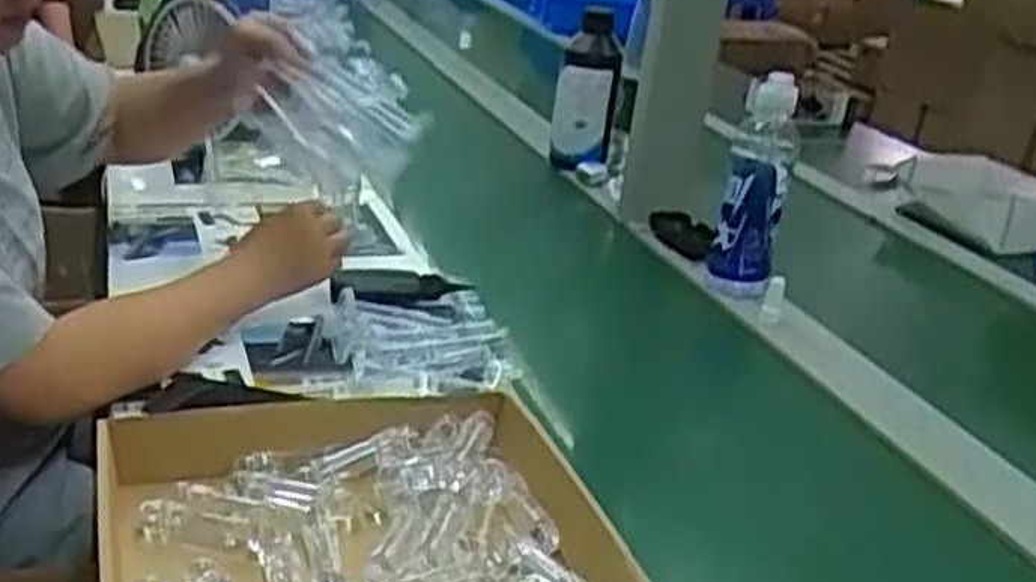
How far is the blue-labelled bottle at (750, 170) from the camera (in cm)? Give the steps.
Edge pixels: (781, 70), (732, 295)
Actual span: about 24.9 cm
Span in pixels = sqrt((781 - 732)^2 + (295 - 70)^2) = 230 px
Focal length: about 1090 px
Distance = focal length * actual span / span in pixels = 1090 * 24.9 / 230 = 118.0 cm
